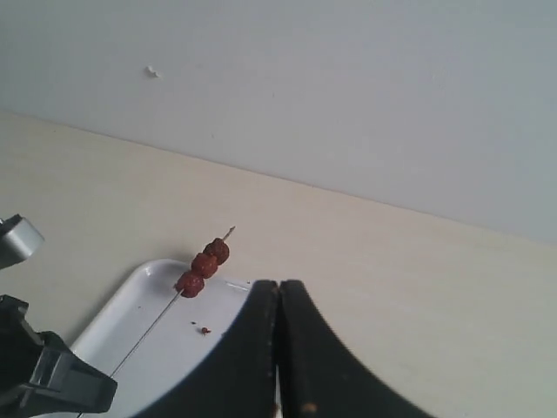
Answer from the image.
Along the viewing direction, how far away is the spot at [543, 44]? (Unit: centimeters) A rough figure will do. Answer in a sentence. I'd estimate 42 centimeters.
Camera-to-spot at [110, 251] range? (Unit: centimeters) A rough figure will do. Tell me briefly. Close to 50 centimeters.
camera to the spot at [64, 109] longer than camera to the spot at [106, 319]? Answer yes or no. Yes.
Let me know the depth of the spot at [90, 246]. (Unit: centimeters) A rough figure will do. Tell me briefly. About 50 centimeters.
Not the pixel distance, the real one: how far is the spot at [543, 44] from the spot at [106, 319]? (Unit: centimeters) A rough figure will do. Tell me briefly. Best guess: 50 centimeters.
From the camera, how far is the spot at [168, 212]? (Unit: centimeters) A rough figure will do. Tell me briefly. Around 56 centimeters.
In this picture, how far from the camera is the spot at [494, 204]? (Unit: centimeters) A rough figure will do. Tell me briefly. Maybe 54 centimeters.
